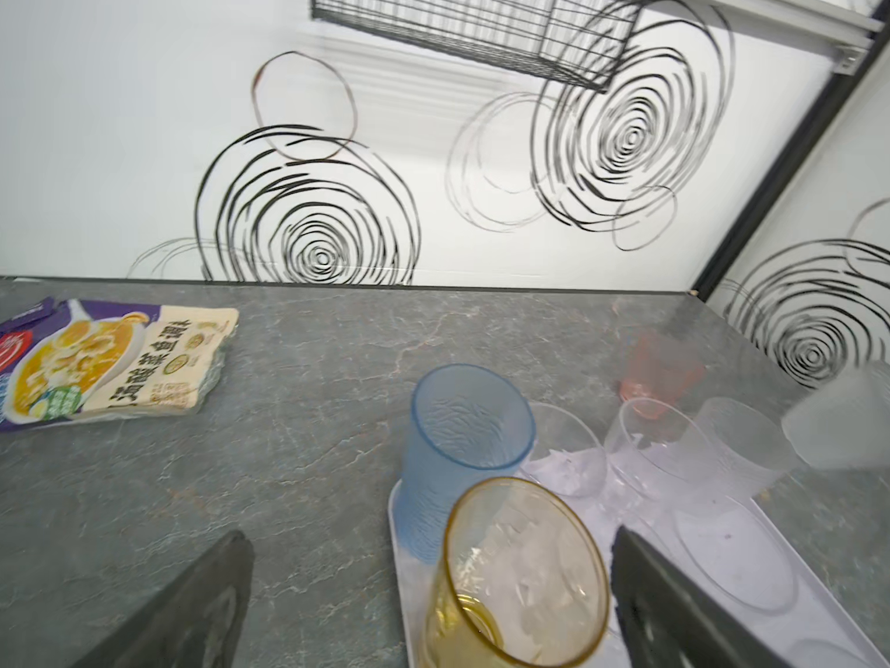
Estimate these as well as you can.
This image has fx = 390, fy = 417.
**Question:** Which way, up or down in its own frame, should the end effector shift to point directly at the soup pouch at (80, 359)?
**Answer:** down

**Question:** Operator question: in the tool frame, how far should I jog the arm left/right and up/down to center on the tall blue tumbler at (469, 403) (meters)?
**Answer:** 0.027 m to the right / 0.096 m down

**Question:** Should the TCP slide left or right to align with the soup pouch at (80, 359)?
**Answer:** left

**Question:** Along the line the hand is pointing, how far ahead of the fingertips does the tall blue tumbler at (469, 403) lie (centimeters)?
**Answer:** approx. 17.3 cm

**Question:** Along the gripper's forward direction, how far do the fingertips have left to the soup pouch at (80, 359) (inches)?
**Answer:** approx. 10.1 in

